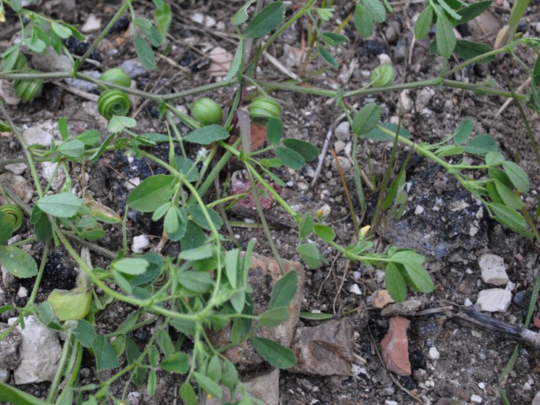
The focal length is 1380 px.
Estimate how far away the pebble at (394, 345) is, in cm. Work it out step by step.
Endpoints: (398, 316), (399, 375)
Actual span: about 2.3 cm
Span in the image = sqrt((399 - 398)^2 + (375 - 316)^2) = 59 px
Distance from the camera = focal length * actual span / span in the image = 1380 * 2.3 / 59 = 53.8 cm
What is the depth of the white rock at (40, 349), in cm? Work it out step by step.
Endpoints: (33, 315), (29, 384)
Actual span: about 2.5 cm
Span in the image = sqrt((33 - 29)^2 + (384 - 315)^2) = 69 px
Distance from the camera = focal length * actual span / span in the image = 1380 * 2.5 / 69 = 50.0 cm
